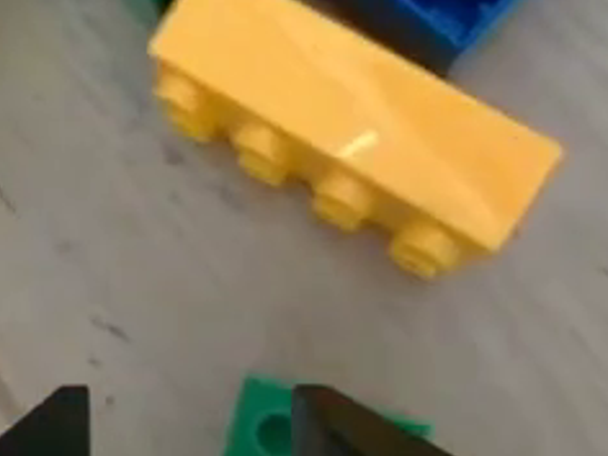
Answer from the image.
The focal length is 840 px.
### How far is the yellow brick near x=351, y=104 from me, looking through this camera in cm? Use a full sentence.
In camera coordinates, the yellow brick near x=351, y=104 has a depth of 13.6 cm.

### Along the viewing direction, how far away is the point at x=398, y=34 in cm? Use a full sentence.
The distance between the camera and the point at x=398, y=34 comes out to 15.8 cm.

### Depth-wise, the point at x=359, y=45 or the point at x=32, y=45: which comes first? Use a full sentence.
The nearer to the camera, of the point at x=359, y=45 and the point at x=32, y=45, is the point at x=359, y=45.

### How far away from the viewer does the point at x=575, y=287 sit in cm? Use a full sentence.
The estimated depth of the point at x=575, y=287 from the camera is 16.5 cm.

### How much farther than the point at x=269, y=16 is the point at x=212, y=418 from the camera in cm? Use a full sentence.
Relative to the point at x=269, y=16, the point at x=212, y=418 is further back by 2.3 cm.

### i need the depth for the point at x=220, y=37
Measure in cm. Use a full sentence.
From where the picture was taken, the point at x=220, y=37 is about 13.6 cm away.

